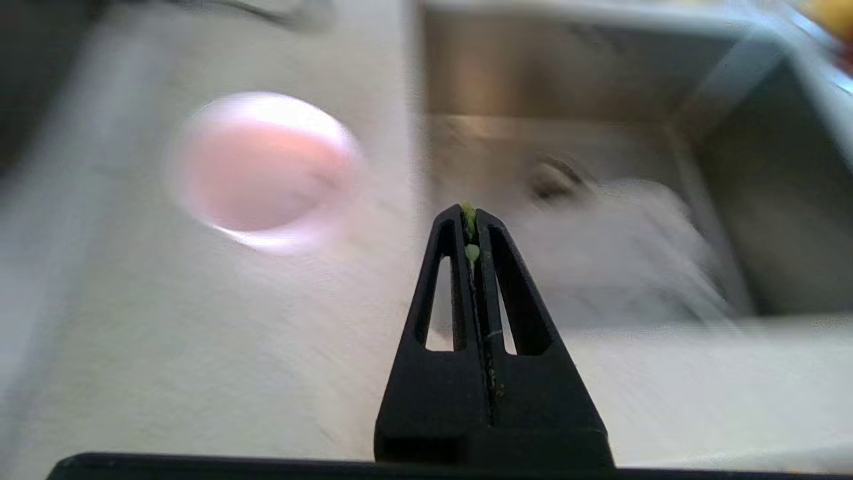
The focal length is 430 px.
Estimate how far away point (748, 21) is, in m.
0.575
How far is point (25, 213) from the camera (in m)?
0.307
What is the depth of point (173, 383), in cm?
28.1
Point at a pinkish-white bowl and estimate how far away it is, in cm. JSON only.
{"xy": [263, 169], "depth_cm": 35.4}
